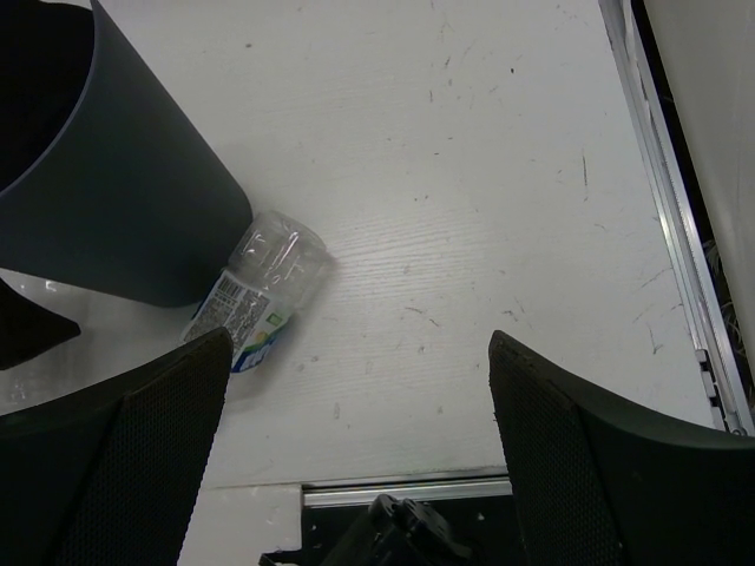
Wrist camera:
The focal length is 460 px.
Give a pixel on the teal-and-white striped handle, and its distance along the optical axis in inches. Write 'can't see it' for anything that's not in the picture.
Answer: can't see it
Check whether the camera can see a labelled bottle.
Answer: yes
